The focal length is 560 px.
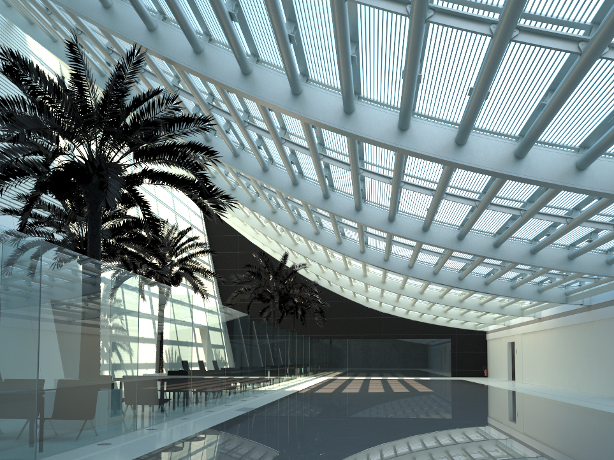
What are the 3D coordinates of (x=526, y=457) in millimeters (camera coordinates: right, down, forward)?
(2838, 2893, 6766)

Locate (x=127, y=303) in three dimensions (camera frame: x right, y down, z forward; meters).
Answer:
(-2.93, 1.19, 9.02)

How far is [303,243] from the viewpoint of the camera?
29132 mm

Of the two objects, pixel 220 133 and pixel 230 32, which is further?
pixel 220 133

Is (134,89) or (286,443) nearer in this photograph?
(286,443)

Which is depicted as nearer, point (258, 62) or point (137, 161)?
point (258, 62)

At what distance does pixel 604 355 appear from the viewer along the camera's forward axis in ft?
61.0

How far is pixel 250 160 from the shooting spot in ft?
53.6

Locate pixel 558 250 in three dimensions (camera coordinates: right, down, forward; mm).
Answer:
(6613, 549, 14730)

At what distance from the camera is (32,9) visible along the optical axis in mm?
15417

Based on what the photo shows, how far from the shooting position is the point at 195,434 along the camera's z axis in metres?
8.84

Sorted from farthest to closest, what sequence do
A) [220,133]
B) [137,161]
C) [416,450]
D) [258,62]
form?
[220,133], [137,161], [258,62], [416,450]

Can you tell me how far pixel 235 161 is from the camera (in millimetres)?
16375

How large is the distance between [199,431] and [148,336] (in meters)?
1.91

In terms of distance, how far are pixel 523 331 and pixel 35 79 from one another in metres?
25.9

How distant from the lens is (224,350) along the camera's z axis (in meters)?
14.6

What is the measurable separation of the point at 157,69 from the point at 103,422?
796 cm

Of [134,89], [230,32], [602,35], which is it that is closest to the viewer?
[602,35]

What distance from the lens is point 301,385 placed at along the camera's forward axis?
26.0 m

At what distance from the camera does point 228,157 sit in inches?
647

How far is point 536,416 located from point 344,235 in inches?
445

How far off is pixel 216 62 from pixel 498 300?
68.2 feet

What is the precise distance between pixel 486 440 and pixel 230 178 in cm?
1686
